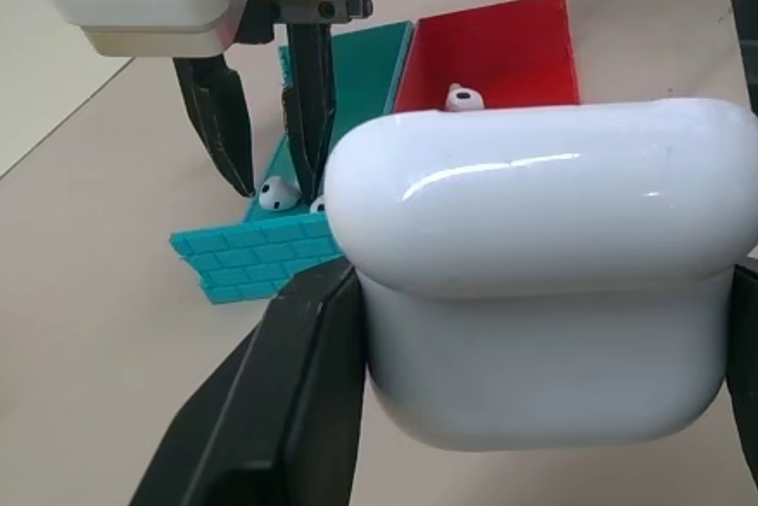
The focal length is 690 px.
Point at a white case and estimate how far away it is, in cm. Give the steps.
Position in the image: (555, 271)
Edge pixels: (363, 286), (732, 266)
Apparent span = √((732 - 363)² + (286 - 266)²) = 370 px
True span ≈ 4.4 cm
Depth = focal length · true span / apparent span = 690 · 4.4 / 370 = 8.2 cm
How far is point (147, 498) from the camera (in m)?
0.061
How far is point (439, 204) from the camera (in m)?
0.071
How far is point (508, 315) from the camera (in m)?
0.085
